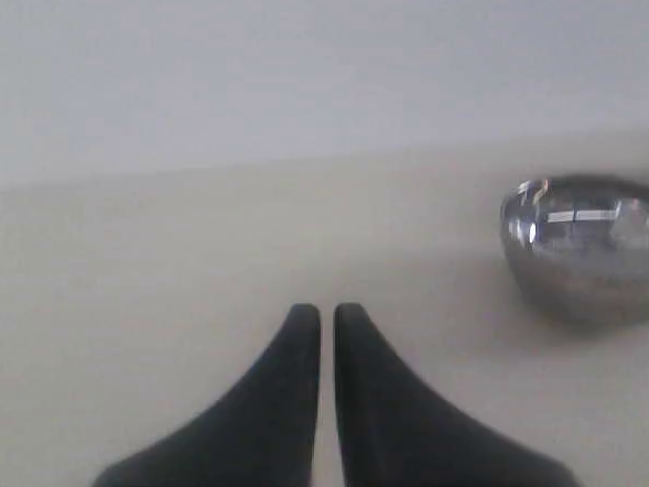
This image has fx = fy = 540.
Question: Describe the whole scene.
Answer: Two dark gripper fingers reach in from the bottom over a plain, pale surface. A shiny, rounded, silvery object sits at the right, partly cut off by the edge of the photo. Behind the surface is a pale, plain background, and the image is rather blurry.

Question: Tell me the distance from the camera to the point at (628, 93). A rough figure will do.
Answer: Roughly 65 centimeters from the viewpoint.

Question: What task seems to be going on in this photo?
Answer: Possibly approaching a shiny object; unclear

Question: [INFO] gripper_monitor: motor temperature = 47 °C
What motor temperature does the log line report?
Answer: The log line reports a motor temperature of 47 °C.

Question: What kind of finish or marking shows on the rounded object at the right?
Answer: Shiny, with bright reflections

